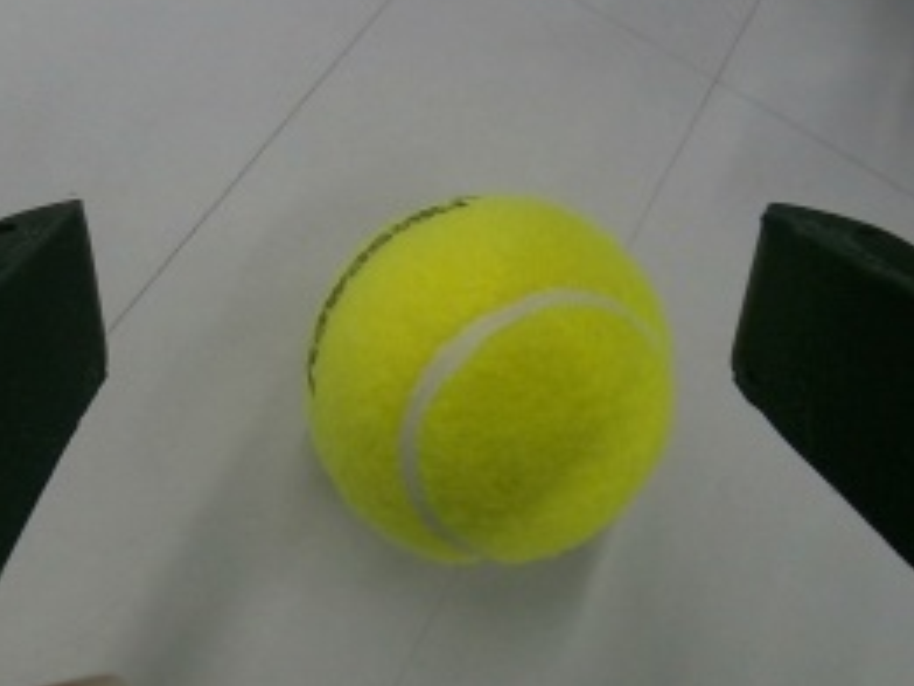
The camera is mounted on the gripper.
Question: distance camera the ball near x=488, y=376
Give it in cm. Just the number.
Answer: 11.3

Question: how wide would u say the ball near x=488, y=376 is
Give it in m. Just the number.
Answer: 0.061

